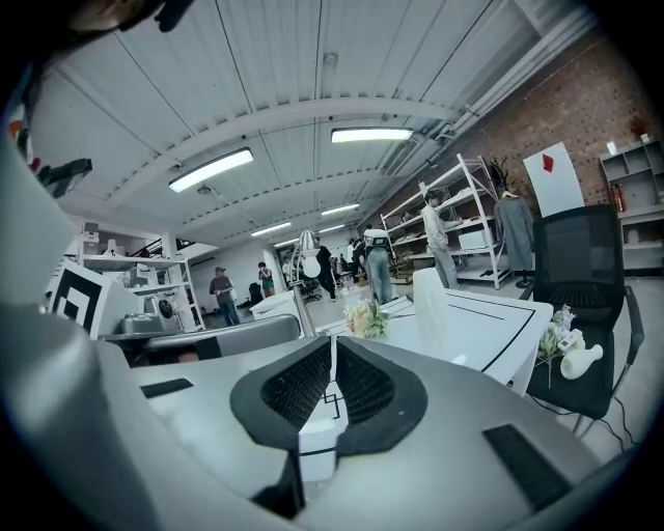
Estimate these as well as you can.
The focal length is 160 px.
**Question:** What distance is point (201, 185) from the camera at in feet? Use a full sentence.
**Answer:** The depth of point (201, 185) is 6.5 ft.

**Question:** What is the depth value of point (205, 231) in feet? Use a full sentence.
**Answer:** Looking through the camera, point (205, 231) is about 11.3 ft away.

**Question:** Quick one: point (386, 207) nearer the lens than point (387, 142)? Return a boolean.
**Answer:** false

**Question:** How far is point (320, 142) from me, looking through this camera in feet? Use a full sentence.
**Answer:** Point (320, 142) has a depth from the camera of 6.9 ft.

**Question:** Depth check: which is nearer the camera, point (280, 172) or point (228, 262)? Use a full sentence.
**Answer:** Of point (228, 262) and point (280, 172), the one nearer the lens is point (280, 172).

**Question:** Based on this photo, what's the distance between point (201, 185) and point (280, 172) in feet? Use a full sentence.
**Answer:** Point (201, 185) and point (280, 172) sit about 4.5 ft from each other.

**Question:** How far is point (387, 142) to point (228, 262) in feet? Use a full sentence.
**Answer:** The vector from point (387, 142) to point (228, 262) has a length of 16.8 ft.

